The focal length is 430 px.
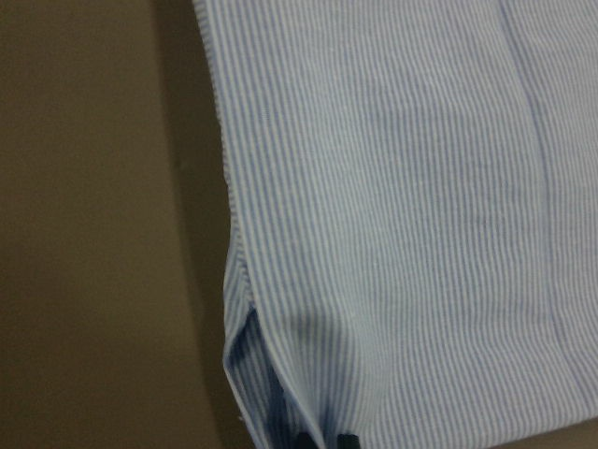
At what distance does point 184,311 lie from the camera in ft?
0.504

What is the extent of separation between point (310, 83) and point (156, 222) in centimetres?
7.5

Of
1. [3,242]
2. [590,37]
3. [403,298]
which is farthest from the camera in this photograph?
[590,37]

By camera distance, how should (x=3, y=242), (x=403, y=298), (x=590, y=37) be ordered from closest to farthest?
1. (x=3, y=242)
2. (x=403, y=298)
3. (x=590, y=37)

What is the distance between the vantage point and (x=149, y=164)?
155 mm

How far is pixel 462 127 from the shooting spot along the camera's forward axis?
0.175 m

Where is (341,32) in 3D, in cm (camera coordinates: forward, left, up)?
(17.0, -1.6, 7.6)

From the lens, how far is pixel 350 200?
161mm

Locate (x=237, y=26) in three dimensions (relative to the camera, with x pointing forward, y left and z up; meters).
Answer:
(0.154, 0.022, 0.071)

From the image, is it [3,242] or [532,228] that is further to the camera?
[532,228]

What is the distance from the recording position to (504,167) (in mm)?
179

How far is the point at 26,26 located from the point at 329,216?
12.4cm

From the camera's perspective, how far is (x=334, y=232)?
0.506 ft

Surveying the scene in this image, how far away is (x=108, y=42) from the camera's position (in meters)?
0.156

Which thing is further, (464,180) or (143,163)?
(464,180)

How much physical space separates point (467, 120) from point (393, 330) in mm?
89

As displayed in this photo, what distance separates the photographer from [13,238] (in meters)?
0.143

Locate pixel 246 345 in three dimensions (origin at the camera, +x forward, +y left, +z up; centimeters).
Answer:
(14.9, 1.8, -4.1)

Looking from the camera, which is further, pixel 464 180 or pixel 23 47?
pixel 464 180

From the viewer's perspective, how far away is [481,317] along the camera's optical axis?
176 mm

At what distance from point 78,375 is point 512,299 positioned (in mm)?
166

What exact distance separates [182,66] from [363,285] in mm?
105

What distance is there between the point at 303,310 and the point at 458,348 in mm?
71
